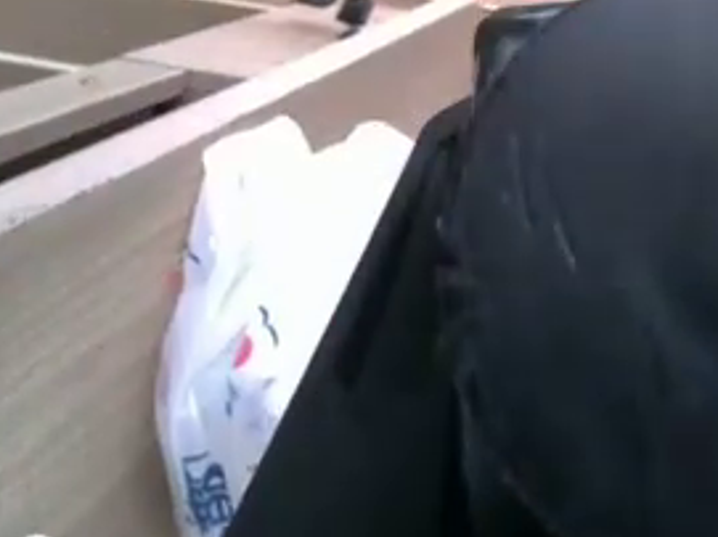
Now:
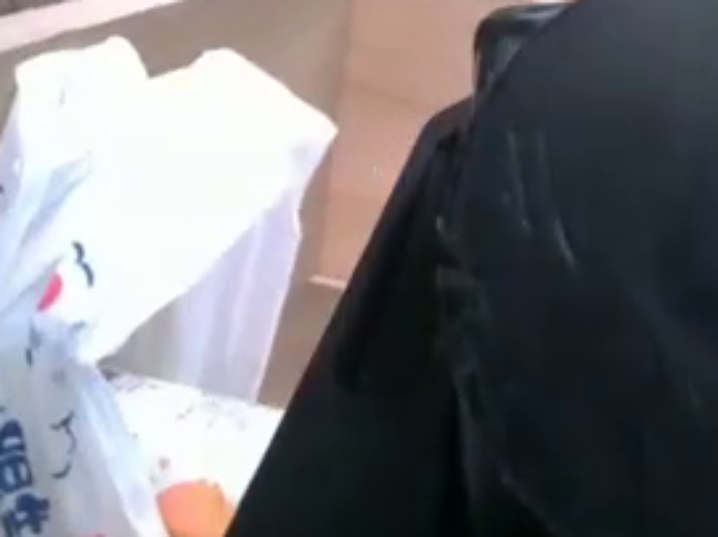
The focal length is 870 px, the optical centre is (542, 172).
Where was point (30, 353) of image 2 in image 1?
[229, 405]
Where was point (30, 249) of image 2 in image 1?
[225, 314]
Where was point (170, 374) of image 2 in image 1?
hidden
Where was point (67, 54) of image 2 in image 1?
[243, 135]
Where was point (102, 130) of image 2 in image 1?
[278, 205]
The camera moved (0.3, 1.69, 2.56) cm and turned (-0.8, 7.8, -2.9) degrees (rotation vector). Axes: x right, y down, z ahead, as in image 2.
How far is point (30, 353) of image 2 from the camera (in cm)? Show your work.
In image 1: (229, 405)
Lens distortion: small
With the camera's turn undone = (229, 405) rotated by (0.8, -7.8, 2.9) degrees = (77, 386)
Parallax in x = 77 - 30 = 47 px
Pixels from centre = 77 - 542 = -465 px
Depth = (focal length * move right - pixels from centre * move ahead) / parallax = (870 * 0.3 - (-465) * 2.56) / 47 = (261 - (-1190.4)) / 47 = 1451.4 / 47 = 30.9 cm
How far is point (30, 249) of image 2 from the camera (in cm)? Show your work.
In image 1: (225, 314)
Lens distortion: small
With the camera's turn undone = (225, 314) rotated by (0.8, -7.8, 2.9) degrees = (77, 290)
Parallax in x = 77 - 30 = 47 px
Pixels from centre = 77 - 542 = -465 px
Depth = (focal length * move right - pixels from centre * move ahead) / parallax = (870 * 0.3 - (-465) * 2.56) / 47 = (261 - (-1190.4)) / 47 = 1451.4 / 47 = 30.9 cm
